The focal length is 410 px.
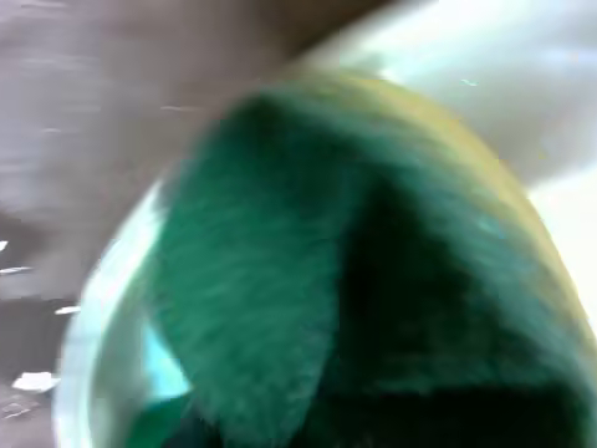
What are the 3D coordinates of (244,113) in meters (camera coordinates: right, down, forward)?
(-0.009, -0.019, 0.069)

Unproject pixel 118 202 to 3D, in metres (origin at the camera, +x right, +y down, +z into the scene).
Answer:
(-0.033, -0.004, 0.072)

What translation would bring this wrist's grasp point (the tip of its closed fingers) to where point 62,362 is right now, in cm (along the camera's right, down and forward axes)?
(-4.4, -0.2, -0.7)

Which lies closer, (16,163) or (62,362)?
(16,163)

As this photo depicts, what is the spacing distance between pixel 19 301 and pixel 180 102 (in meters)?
0.053

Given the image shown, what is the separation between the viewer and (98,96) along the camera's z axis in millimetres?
62

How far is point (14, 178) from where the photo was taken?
0.065 m

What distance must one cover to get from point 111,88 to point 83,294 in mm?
43

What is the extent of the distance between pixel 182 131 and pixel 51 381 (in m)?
0.069

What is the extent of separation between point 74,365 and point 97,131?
0.057 m

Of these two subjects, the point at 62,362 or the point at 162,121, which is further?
the point at 62,362

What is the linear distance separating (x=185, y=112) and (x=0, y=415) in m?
0.088

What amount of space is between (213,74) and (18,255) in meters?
0.050

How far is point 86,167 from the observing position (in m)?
0.067

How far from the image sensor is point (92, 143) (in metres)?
0.065

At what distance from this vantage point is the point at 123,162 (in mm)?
68

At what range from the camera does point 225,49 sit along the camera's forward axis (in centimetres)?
6.4

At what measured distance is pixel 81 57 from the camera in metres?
0.058

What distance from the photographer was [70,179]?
0.067 meters

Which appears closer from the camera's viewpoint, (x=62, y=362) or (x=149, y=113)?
(x=149, y=113)

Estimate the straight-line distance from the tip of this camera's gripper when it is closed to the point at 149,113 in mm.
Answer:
62

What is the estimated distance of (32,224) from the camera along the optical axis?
0.069m

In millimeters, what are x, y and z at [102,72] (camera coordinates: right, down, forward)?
(-31, -24, 60)
